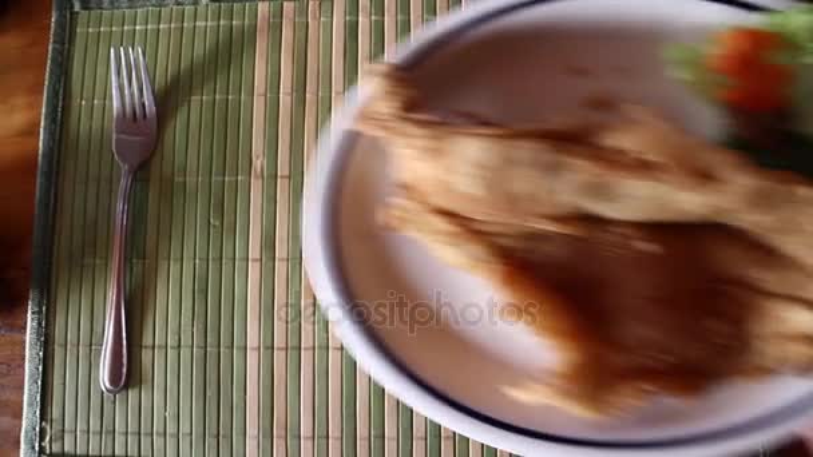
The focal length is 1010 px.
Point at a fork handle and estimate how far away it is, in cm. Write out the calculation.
Location: (115, 301)
Edge pixels: (112, 392), (126, 167)
Size in pixels = √((126 − 112)² + (392 − 167)²) = 225 px
Physical size ≈ 11.9 cm
Distance = focal length × physical size ÷ size in pixels = 1010 × 11.9 ÷ 225 = 53.4 cm
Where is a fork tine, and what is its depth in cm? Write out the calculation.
Location: (146, 84)
Edge pixels: (139, 46), (151, 116)
Size in pixels = √((151 − 139)² + (116 − 46)²) = 71 px
Physical size ≈ 4.0 cm
Distance = focal length × physical size ÷ size in pixels = 1010 × 4.0 ÷ 71 = 56.9 cm
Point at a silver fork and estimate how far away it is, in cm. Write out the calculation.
Location: (131, 159)
Edge pixels: (112, 392), (139, 47)
Size in pixels = √((139 − 112)² + (392 − 47)²) = 346 px
Physical size ≈ 19.0 cm
Distance = focal length × physical size ÷ size in pixels = 1010 × 19.0 ÷ 346 = 55.5 cm
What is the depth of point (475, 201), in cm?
46.9
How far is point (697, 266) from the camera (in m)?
0.483
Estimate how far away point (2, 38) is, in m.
0.586
